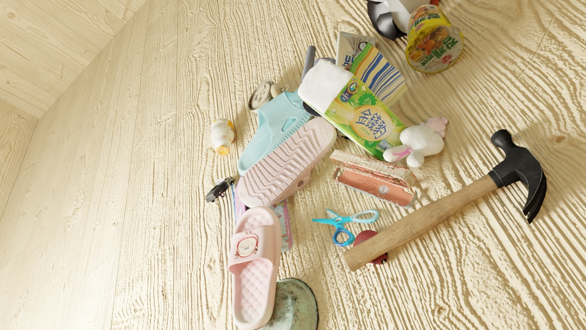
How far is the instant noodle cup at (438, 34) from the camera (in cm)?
77.3
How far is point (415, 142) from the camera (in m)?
0.680
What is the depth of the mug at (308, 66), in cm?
89.7
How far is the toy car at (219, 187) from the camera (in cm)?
100.9
